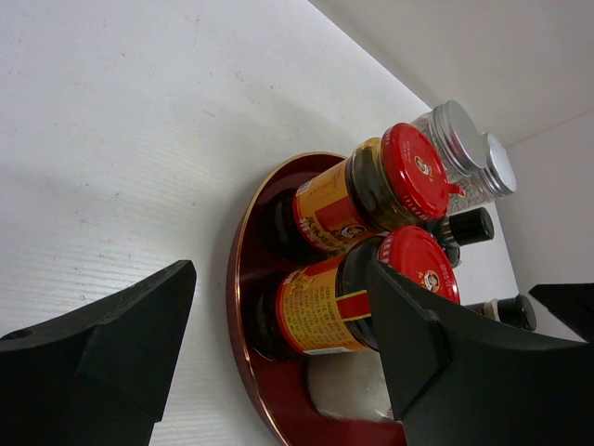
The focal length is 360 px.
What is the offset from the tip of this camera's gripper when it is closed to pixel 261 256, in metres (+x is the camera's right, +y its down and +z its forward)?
(-0.018, 0.006, 0.140)

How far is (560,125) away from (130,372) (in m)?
0.976

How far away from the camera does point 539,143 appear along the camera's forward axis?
0.810 meters

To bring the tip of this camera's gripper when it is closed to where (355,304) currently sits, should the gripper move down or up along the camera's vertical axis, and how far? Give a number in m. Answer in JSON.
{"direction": "down", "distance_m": 0.022}

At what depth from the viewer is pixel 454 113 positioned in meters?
0.265

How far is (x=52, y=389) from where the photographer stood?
60 mm

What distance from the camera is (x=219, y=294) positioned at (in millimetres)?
262

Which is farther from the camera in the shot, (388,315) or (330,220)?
(330,220)

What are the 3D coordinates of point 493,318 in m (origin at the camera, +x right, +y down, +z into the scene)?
(0.222, 0.098, 0.393)

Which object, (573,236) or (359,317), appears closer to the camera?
(359,317)

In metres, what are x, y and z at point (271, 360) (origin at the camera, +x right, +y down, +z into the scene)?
(-0.014, 0.097, 0.265)

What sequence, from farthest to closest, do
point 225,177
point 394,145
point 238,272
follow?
point 225,177
point 238,272
point 394,145

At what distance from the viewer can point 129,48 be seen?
0.275 metres

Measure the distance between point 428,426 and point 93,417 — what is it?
0.076 meters

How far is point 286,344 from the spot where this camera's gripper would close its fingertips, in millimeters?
100

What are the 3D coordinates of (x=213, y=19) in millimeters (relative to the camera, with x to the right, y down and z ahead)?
(-76, -205, 351)

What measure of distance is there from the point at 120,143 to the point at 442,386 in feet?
0.797

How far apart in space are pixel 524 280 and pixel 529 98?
37.3cm

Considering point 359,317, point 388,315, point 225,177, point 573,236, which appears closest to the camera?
point 388,315

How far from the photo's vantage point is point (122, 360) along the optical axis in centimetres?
8.5

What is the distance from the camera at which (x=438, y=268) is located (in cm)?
19.8

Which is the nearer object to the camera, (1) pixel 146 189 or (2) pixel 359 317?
(2) pixel 359 317

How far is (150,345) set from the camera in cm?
10.3

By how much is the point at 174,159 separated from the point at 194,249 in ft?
0.231

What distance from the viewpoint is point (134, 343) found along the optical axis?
3.60 inches

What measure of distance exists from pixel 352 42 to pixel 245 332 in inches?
18.96

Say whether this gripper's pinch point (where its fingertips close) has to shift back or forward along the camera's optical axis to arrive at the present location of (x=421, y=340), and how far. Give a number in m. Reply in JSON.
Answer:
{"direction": "back", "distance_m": 0.058}
